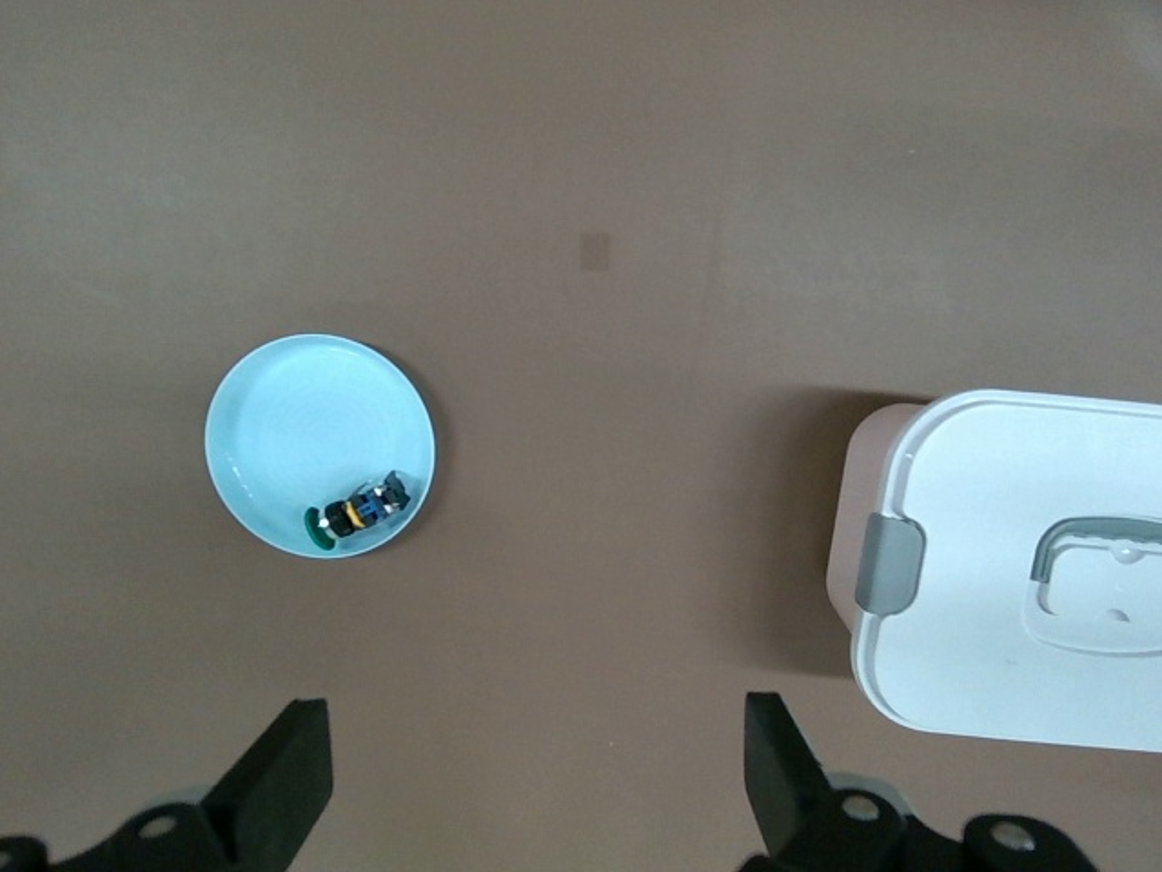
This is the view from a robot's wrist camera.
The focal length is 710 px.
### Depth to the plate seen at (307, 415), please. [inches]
22.7 inches

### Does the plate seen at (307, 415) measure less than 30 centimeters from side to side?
Yes

